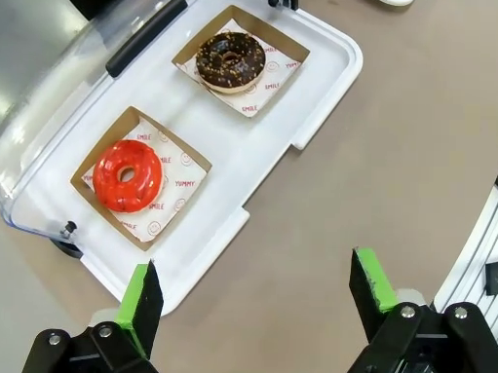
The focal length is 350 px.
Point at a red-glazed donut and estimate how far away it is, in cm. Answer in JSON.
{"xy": [133, 195], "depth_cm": 40.3}
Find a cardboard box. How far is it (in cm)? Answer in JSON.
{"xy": [133, 116], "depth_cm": 45.2}
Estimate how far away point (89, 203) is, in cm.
42.3
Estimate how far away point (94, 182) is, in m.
0.413
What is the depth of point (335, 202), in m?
0.424
